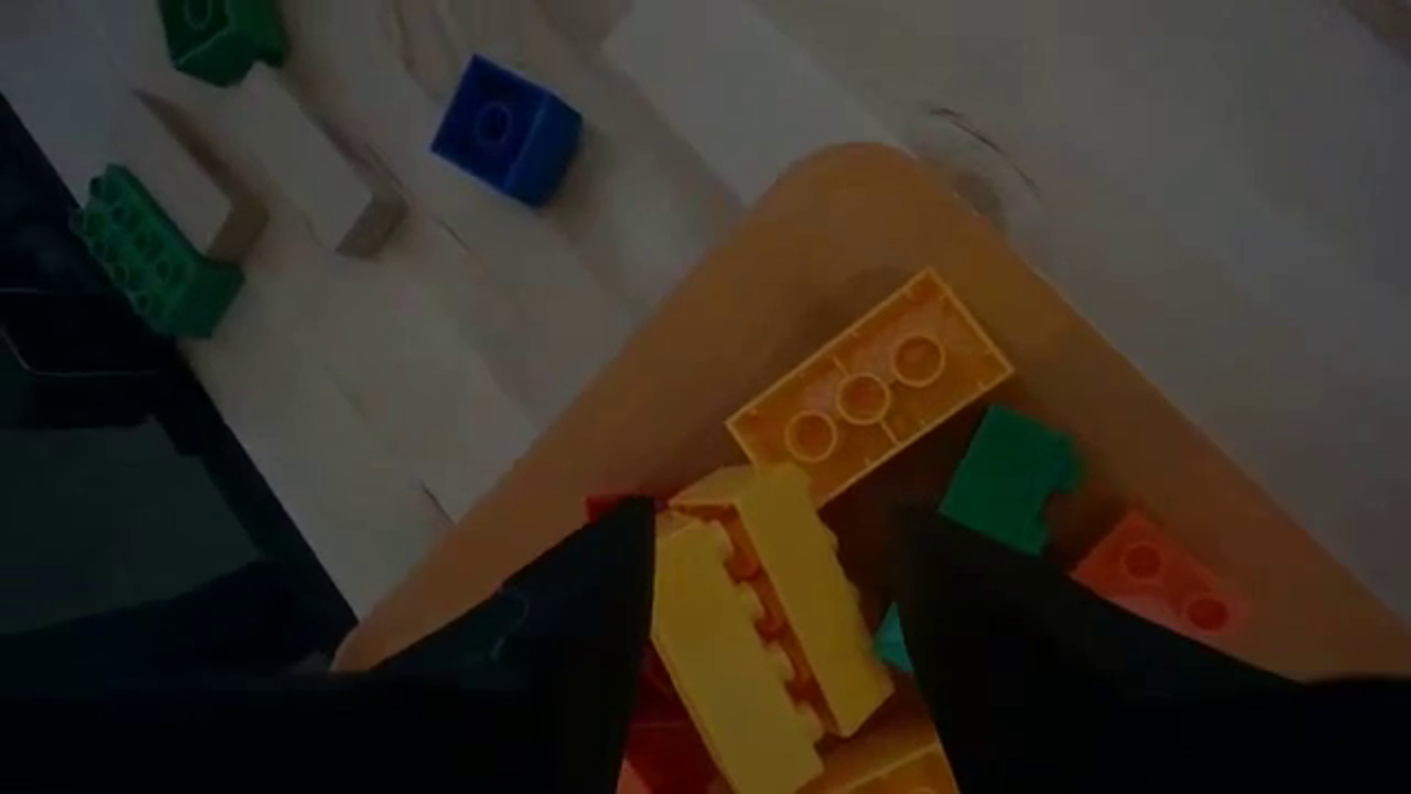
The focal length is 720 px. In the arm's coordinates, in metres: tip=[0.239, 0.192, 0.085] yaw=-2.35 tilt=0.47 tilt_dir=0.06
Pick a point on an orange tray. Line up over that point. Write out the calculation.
Orange tray: pixel (869, 188)
Where the gripper would land: (859, 461)
Gap right in the image ≈ -0.002 m
Gap up in the image ≈ 0.072 m
Image right, in the arm's axes = (cos(yaw), sin(yaw)) = (cos(-2.35), sin(-2.35)) = (-0.703, -0.711)
Image up, in the arm's axes = (-sin(yaw), cos(yaw)) = (0.711, -0.703)
Move = gap right * image right + gap up * image up = -0.002 * (-0.703, -0.711) + 0.072 * (0.711, -0.703) = (0.053, -0.049) m
Target = tip + move = (0.239, 0.192) + (0.053, -0.049) = (0.292, 0.143) m
Distance to move = sqrt(0.053^2 + (-0.049)^2) = 0.072 m
Lined up to begin with (within 0.02 m)? 0.072 >= 0.02, so no
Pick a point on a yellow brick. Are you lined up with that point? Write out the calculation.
Yellow brick: pixel (730, 660)
Where the gripper would land: (859, 461)
Gap right in the image ≈ -0.022 m
Gap up in the image ≈ -0.042 m
Image right, in the arm's axes = (cos(yaw), sin(yaw)) = (cos(-2.35), sin(-2.35)) = (-0.703, -0.711)
Image up, in the arm's axes = (-sin(yaw), cos(yaw)) = (0.711, -0.703)
Move = gap right * image right + gap up * image up = -0.022 * (-0.703, -0.711) + (-0.042) * (0.711, -0.703) = (-0.014, 0.045) m
Target = tip + move = (0.239, 0.192) + (-0.014, 0.045) = (0.225, 0.237) m
Distance to move = sqrt((-0.014)^2 + 0.045^2) = 0.047 m
Lined up (within 0.02 m)? 0.047 >= 0.02, so no
